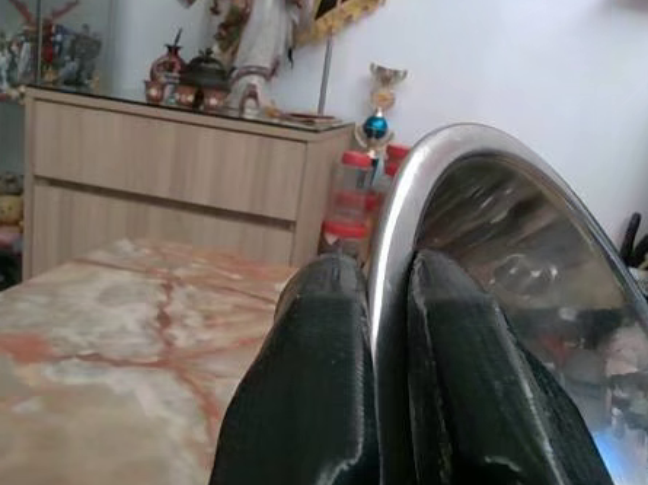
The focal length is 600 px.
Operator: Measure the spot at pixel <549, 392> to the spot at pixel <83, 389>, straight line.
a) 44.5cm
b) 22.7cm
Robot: a
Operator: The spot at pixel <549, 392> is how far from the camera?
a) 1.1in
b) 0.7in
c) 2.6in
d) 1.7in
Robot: c
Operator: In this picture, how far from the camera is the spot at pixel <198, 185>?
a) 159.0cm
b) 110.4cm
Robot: b
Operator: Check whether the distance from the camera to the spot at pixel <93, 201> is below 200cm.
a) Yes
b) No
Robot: a
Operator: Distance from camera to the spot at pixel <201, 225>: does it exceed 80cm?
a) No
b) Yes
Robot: b
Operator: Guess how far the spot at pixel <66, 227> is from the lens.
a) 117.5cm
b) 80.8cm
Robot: a
